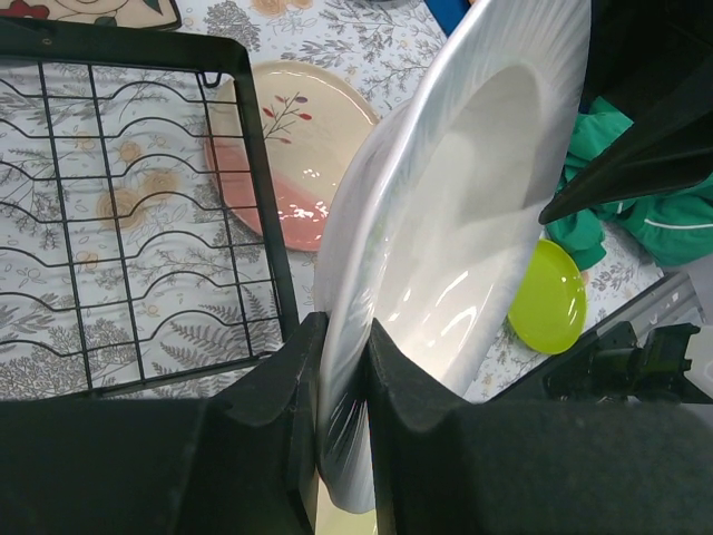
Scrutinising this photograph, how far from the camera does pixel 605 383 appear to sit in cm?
57.2

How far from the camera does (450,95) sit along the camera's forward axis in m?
0.12

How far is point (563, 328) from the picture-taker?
1.885 ft

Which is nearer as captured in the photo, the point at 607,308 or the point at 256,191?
the point at 256,191

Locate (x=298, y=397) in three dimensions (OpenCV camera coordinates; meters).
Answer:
(-0.009, 0.023, 0.079)

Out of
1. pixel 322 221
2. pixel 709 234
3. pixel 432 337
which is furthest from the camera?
pixel 709 234

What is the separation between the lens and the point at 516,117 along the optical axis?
0.607 feet

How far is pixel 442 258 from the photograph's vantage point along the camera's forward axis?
0.22 m

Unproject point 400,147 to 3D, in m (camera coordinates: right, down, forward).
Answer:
(0.012, -0.029, 0.103)

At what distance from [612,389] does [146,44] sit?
0.65 meters

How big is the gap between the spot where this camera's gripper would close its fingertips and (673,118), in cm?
14.8

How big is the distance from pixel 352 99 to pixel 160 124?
211mm

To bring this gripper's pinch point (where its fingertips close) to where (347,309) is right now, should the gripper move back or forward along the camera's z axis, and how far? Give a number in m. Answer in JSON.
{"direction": "back", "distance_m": 0.043}

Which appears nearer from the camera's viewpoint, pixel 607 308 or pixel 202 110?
pixel 202 110

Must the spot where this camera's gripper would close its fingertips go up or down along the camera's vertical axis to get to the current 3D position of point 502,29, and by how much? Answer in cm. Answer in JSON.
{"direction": "up", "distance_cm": 8.9}

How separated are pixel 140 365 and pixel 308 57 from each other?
37.0cm

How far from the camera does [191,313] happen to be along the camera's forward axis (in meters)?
0.40

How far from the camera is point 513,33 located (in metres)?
0.13

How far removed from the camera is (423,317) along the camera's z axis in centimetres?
22.2

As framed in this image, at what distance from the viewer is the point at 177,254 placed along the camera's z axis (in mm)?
399

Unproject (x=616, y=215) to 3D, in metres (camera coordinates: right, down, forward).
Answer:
(0.400, -0.083, 0.643)

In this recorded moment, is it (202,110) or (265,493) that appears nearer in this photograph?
(265,493)

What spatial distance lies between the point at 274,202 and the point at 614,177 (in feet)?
0.88

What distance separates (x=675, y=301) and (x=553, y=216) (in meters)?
0.69

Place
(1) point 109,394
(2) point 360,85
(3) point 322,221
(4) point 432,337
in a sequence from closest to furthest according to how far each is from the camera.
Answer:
(4) point 432,337 < (1) point 109,394 < (3) point 322,221 < (2) point 360,85

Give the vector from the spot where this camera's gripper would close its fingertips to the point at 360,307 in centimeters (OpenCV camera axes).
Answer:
(0.5, -0.9, -4.0)

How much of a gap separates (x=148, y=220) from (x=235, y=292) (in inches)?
4.00
